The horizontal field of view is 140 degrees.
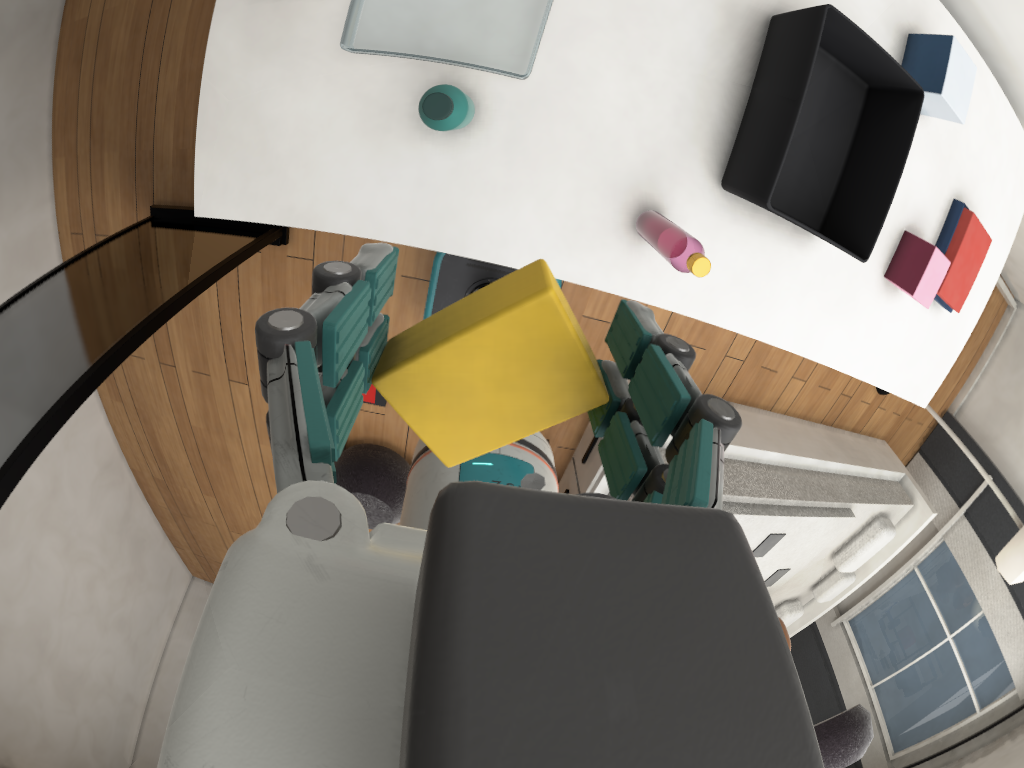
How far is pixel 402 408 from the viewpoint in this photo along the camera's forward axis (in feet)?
0.48

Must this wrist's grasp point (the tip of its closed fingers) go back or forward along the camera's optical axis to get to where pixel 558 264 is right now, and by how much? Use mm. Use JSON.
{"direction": "forward", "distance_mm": 436}

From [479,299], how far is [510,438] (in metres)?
0.05

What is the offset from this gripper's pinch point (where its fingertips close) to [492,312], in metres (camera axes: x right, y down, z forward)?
(-0.001, -0.008, -0.021)

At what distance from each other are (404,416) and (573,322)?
0.07m

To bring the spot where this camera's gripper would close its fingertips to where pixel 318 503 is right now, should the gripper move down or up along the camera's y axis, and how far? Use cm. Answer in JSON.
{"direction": "down", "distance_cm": 3.0}

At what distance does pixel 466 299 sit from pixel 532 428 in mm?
53

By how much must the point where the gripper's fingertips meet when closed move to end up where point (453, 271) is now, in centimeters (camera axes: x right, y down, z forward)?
(-20.0, -38.1, 127.7)

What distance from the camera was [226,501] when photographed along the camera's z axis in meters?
2.52

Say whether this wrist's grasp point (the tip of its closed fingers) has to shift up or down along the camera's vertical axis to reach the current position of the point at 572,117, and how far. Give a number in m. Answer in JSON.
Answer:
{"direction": "up", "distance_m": 0.330}

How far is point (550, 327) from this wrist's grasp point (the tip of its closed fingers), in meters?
0.03

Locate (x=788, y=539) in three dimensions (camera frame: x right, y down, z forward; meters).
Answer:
(1.413, 0.795, 1.719)

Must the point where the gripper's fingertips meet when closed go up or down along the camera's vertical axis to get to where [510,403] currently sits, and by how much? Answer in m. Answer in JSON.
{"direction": "down", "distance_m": 0.021}

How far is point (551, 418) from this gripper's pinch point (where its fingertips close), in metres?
0.03

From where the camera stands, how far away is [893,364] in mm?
698

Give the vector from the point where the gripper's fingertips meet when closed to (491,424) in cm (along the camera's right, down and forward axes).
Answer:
(-0.3, 2.8, 0.2)

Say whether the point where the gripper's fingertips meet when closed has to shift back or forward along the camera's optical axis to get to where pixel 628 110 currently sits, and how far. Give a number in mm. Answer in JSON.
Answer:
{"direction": "forward", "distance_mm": 305}

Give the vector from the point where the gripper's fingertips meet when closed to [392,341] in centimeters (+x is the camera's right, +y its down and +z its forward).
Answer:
(-4.1, -0.3, 0.8)

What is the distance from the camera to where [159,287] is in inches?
35.84

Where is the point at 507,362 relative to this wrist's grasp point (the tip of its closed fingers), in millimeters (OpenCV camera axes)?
(3, 7, -13)
